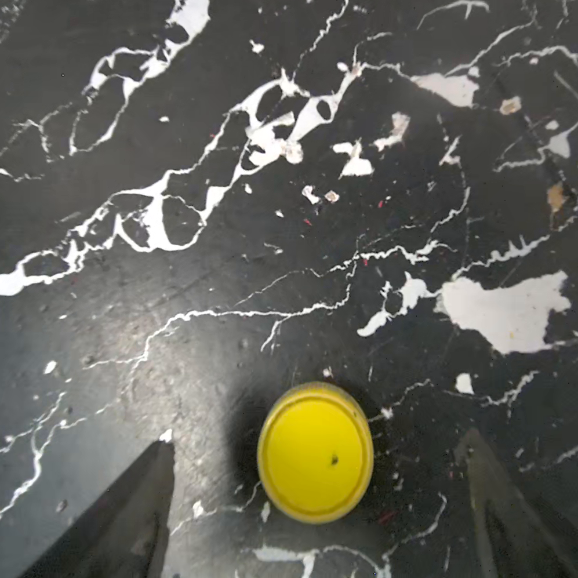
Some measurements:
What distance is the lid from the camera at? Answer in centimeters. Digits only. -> 11
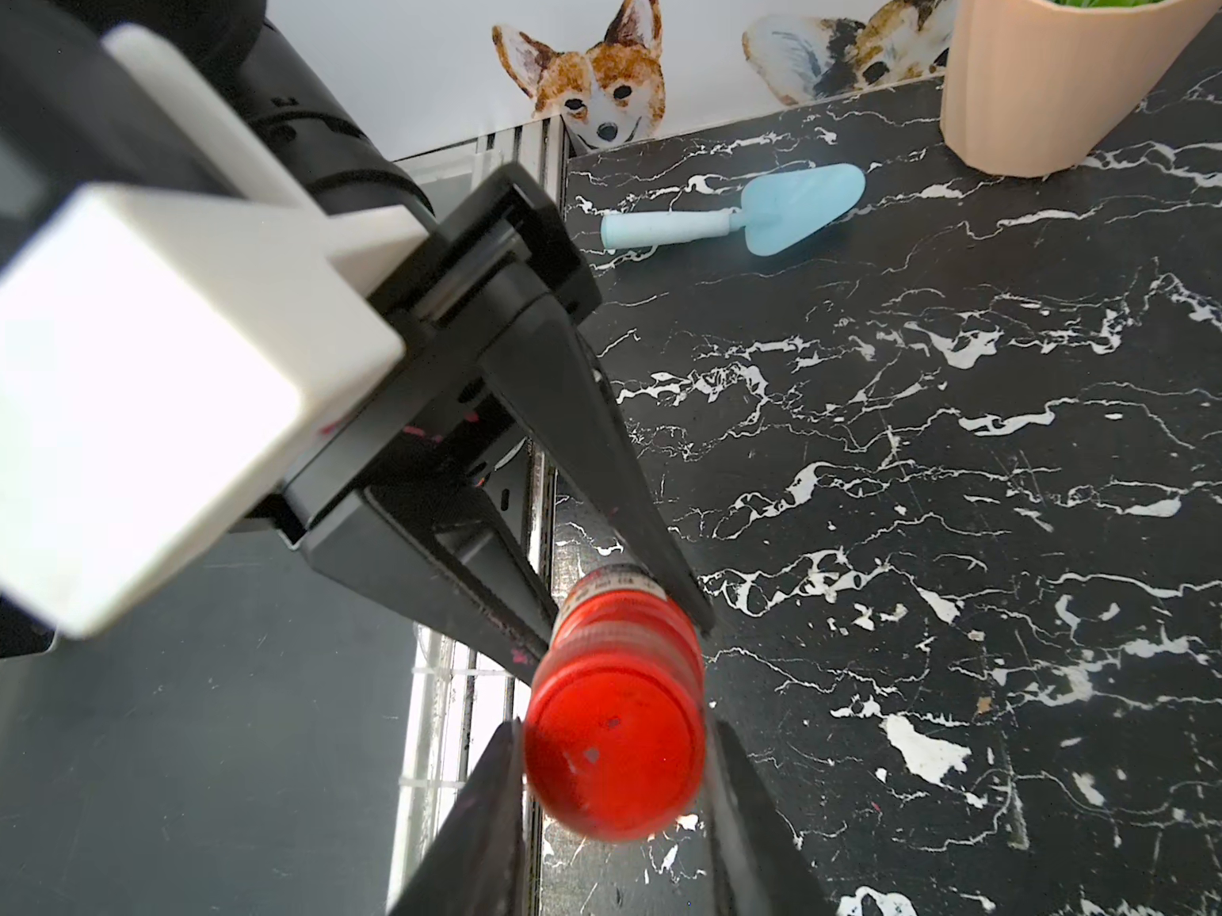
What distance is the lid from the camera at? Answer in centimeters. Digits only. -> 9
